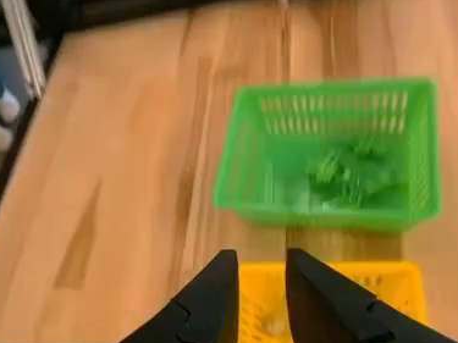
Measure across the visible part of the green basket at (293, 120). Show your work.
Actual size ≈ 14.9 cm
Edges: (224, 155), (436, 155)
Size in the image = 436 - 224 = 212 px
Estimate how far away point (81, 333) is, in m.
0.33
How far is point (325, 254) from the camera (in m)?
0.31
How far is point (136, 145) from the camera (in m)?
0.41
